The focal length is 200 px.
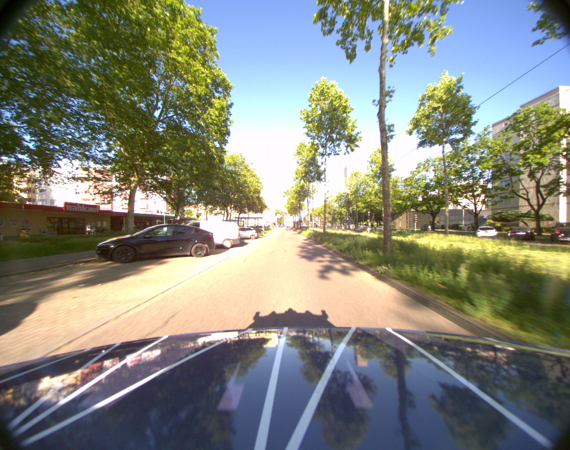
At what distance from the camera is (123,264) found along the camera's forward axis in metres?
7.96

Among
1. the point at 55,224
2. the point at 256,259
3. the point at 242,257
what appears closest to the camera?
the point at 256,259

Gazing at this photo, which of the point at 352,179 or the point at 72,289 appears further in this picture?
the point at 352,179

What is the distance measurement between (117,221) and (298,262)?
144ft

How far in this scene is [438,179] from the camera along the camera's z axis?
109 ft

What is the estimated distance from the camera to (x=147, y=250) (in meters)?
8.47

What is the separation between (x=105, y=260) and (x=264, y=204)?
1774 inches

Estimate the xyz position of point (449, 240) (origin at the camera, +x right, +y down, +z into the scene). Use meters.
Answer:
(12.93, 1.05, 15.82)

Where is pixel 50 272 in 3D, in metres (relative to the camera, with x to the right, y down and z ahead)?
(-7.94, 1.51, 6.73)

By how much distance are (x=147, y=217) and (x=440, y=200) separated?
2275 inches

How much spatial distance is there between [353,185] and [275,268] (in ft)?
134

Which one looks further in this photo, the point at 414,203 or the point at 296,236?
the point at 414,203

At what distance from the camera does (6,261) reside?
7.66m

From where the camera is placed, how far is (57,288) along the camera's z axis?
210 inches

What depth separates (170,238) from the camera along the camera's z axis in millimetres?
10161

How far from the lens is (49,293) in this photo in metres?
4.97

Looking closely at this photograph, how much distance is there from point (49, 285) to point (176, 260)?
425 centimetres

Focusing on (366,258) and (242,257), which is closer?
(366,258)

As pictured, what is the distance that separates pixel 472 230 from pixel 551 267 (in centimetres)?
4051

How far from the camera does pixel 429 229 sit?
146ft

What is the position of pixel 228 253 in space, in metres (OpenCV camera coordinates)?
(-3.52, 1.61, 12.29)

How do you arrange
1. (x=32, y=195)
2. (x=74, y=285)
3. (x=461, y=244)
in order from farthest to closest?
(x=32, y=195)
(x=461, y=244)
(x=74, y=285)

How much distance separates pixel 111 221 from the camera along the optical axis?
125 feet
